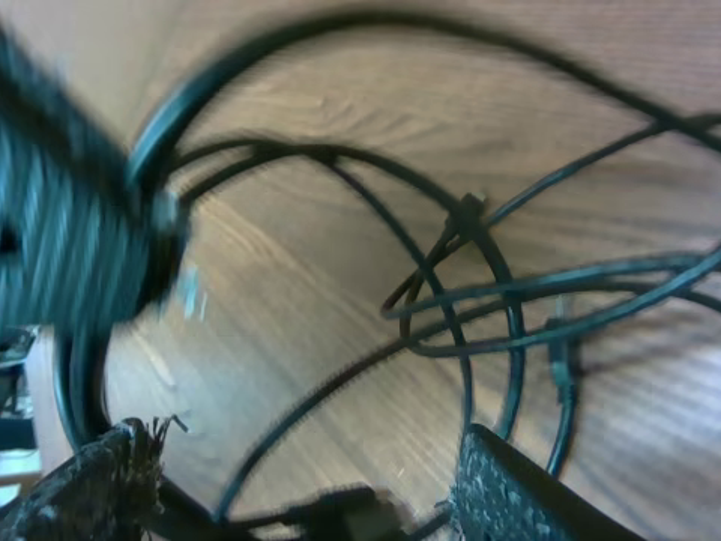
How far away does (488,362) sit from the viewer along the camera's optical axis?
0.244 m

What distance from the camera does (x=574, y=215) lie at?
238 millimetres

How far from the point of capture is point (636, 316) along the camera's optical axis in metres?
0.210

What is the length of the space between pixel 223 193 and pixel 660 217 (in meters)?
0.367

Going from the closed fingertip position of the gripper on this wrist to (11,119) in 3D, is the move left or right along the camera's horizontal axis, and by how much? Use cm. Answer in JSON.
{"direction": "left", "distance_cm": 2.8}

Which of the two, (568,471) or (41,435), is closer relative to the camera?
(568,471)

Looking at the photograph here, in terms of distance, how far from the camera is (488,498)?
0.082 m

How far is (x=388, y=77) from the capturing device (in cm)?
35.4

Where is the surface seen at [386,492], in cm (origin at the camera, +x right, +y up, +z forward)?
(1.3, -11.7, 25.9)

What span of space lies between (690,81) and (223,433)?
13.74 inches

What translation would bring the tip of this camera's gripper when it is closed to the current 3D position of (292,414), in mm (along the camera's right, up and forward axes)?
(-36, -61, 226)

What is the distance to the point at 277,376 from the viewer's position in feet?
1.117

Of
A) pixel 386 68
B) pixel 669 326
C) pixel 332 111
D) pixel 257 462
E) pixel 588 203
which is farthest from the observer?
pixel 332 111

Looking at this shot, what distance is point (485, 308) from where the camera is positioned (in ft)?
0.827

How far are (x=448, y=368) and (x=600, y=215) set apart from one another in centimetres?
10.2

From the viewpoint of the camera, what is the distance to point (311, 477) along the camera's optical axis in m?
0.295

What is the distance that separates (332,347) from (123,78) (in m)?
0.660

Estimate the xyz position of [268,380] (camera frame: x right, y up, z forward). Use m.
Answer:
(-0.067, -0.079, 0.345)

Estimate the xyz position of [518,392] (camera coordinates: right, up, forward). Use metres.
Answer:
(0.072, -0.056, 0.231)

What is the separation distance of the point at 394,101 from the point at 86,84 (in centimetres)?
60.4

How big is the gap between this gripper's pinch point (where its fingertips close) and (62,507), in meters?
0.047

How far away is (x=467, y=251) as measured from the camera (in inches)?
10.63

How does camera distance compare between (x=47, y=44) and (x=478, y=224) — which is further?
(x=47, y=44)

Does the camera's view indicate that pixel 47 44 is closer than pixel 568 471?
No

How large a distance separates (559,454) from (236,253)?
0.298m

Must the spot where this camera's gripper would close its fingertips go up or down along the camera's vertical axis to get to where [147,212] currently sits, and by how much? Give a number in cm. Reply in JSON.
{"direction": "up", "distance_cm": 4.1}

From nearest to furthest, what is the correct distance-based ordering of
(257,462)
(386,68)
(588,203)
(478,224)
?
(588,203) < (478,224) < (257,462) < (386,68)
